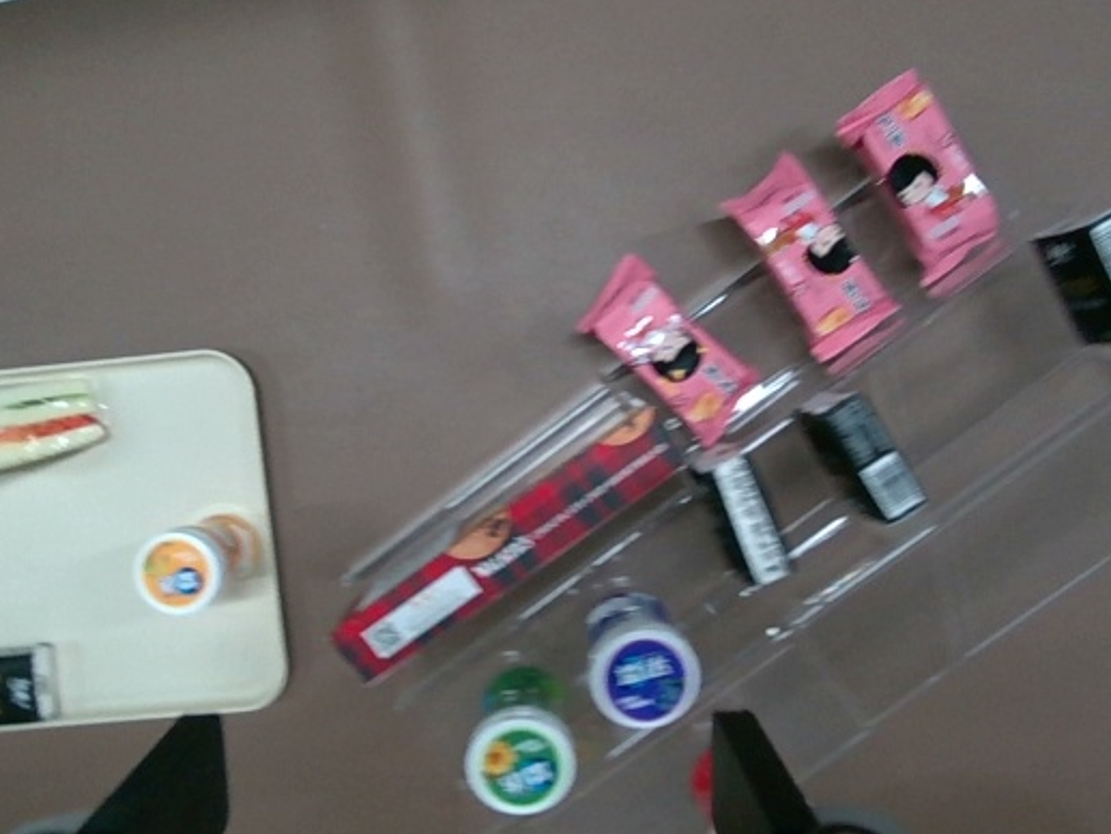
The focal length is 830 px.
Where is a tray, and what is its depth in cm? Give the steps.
Pixel: (89, 564)
Endpoints: (33, 368), (62, 726)
Apparent size = √((62 - 33)² + (726 - 368)²) = 359 px
Actual size ≈ 26.8 cm
Depth = focal length × actual size / apparent size = 830 × 26.8 / 359 = 62.0 cm
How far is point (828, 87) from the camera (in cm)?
57.4
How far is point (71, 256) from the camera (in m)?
0.594
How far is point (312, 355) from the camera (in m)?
0.597
